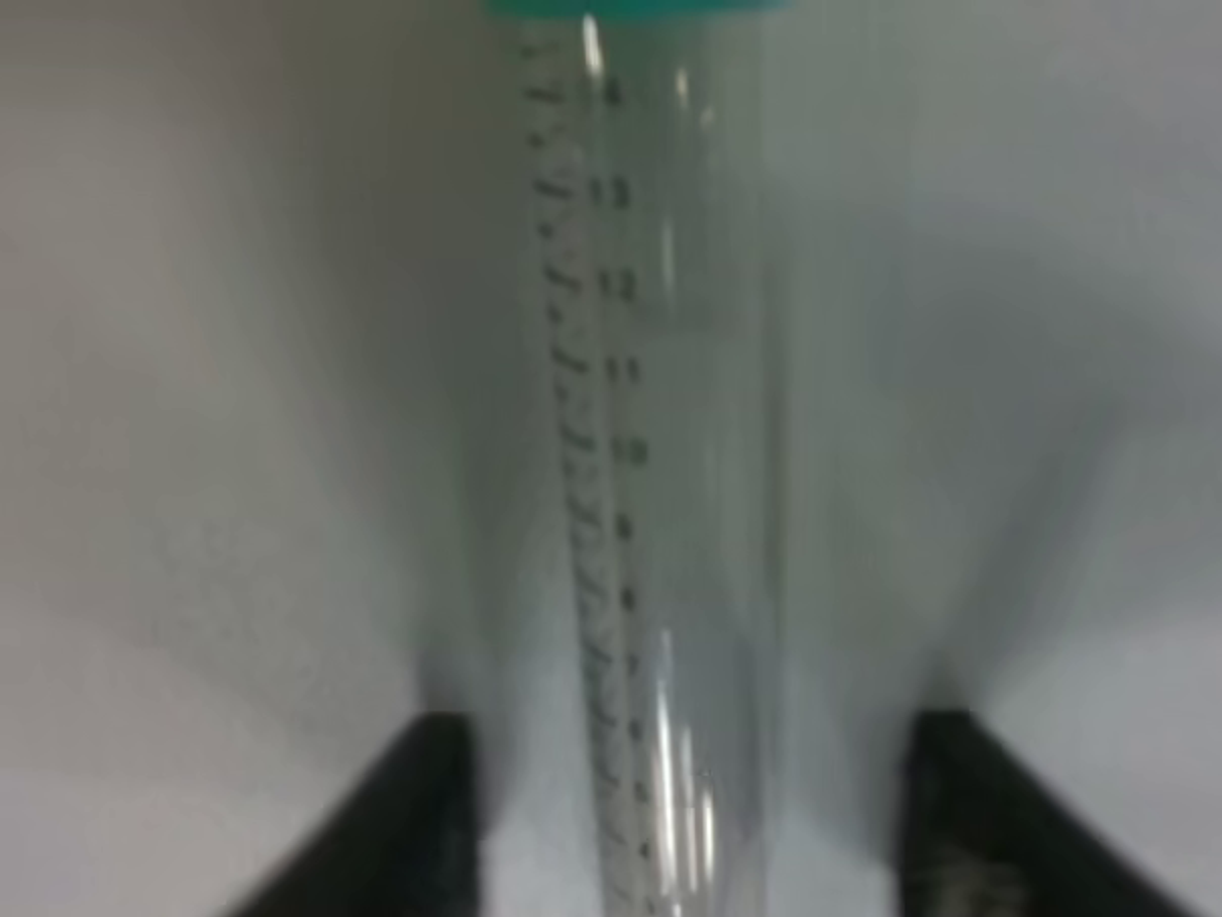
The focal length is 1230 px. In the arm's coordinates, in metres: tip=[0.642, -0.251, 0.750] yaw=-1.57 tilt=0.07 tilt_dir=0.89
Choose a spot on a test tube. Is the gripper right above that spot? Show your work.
Test tube: pixel (647, 505)
Spot straight below the gripper: (675, 780)
Offset right in the image ≈ -0.004 m
Offset up in the image ≈ 0.029 m
Image right, in the arm's axes = (cos(yaw), sin(yaw)) = (cos(-1.57), sin(-1.57)) = (0.001, -1.000)
Image up, in the arm's axes = (-sin(yaw), cos(yaw)) = (1.000, 0.001)
Move = offset right · image right + offset up · image up = -0.004 · (0.001, -1.000) + 0.029 · (1.000, 0.001) = (0.029, 0.004) m
Target = tip + move = (0.642, -0.251) + (0.029, 0.004) = (0.671, -0.247) m
Length of the move = √(0.029² + 0.004²) = 0.029 m
Lined up (within 0.02 m)? 0.029 ≥ 0.02, so no
